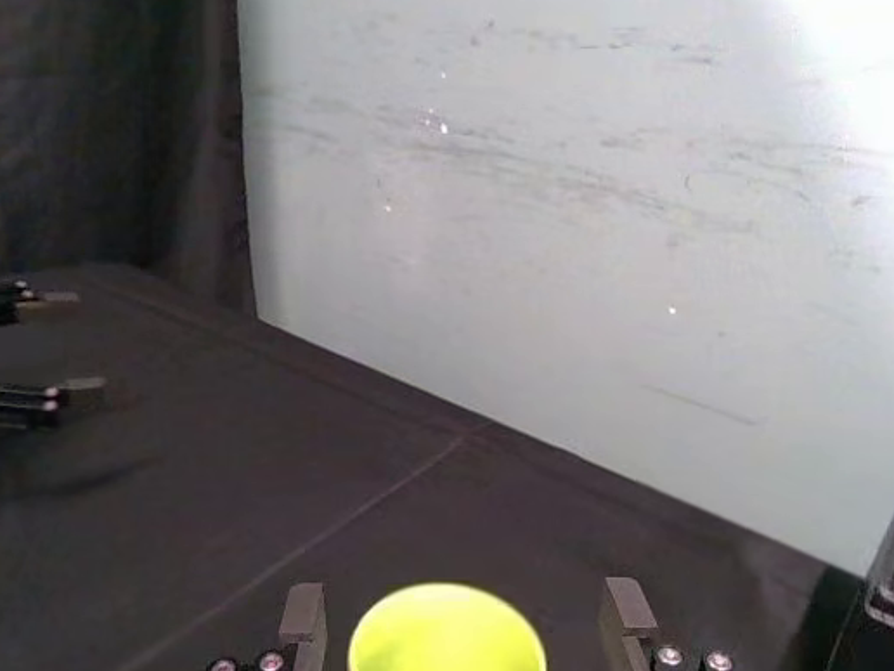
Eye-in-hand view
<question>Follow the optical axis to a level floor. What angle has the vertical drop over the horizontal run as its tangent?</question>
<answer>22 degrees</answer>
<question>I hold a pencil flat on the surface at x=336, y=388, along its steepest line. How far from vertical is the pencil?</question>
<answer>90 degrees</answer>
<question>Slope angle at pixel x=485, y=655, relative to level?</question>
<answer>74 degrees</answer>
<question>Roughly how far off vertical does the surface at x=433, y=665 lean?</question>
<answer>16 degrees</answer>
